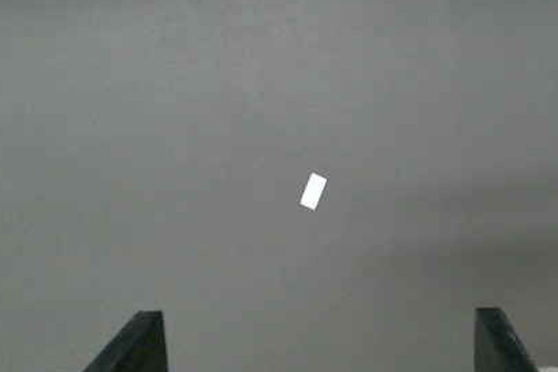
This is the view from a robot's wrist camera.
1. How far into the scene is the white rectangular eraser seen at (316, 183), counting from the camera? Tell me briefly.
It's roughly 57.6 cm from the lens.
